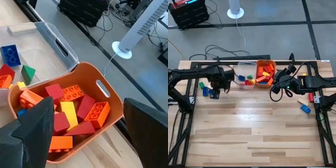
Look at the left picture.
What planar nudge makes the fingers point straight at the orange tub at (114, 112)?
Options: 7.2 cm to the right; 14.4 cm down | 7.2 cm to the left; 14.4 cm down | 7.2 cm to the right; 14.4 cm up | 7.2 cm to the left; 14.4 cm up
7.2 cm to the right; 14.4 cm down
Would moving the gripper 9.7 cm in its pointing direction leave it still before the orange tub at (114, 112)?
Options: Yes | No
Yes
